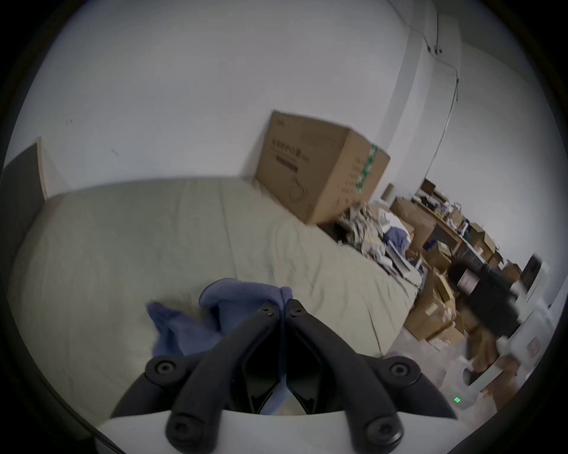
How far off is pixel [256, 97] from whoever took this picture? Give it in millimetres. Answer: Around 764 millimetres.
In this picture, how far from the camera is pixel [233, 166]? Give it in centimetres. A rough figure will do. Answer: The camera is 99 centimetres from pixel [233, 166].
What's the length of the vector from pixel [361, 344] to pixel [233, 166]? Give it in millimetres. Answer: About 1085 millimetres apart.
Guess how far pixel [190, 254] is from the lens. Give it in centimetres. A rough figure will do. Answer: Somewhere near 42 centimetres.
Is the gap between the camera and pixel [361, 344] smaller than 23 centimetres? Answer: No.
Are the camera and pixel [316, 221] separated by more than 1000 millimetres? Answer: No.
